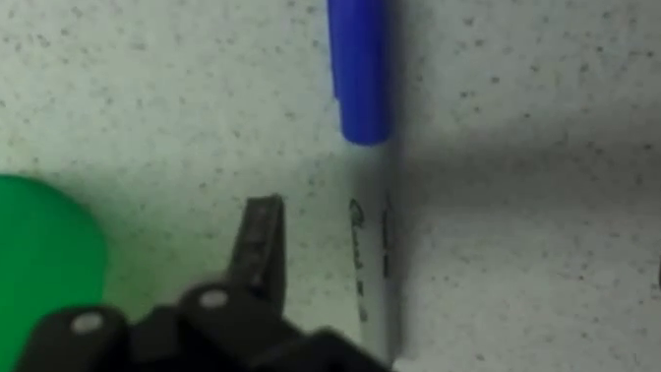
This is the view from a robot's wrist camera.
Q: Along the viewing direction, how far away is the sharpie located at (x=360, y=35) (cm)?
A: Roughly 16.8 cm.
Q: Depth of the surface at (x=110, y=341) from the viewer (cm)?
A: Roughly 10.6 cm.
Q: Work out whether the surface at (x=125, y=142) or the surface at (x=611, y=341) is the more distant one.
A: The surface at (x=611, y=341).
